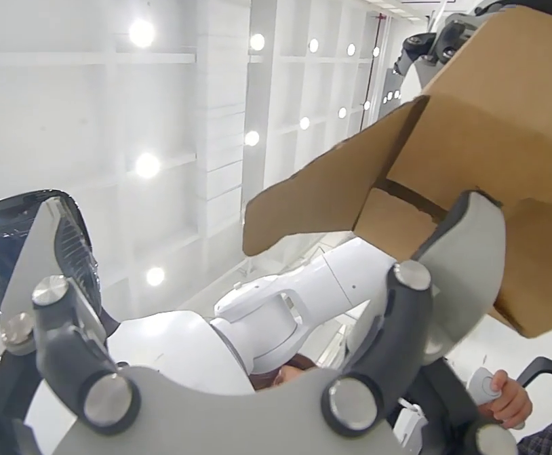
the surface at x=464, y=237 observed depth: 9 cm.
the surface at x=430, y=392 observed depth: 8 cm.
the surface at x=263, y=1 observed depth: 411 cm.
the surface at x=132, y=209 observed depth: 410 cm.
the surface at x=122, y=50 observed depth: 333 cm.
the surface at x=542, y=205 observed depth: 9 cm.
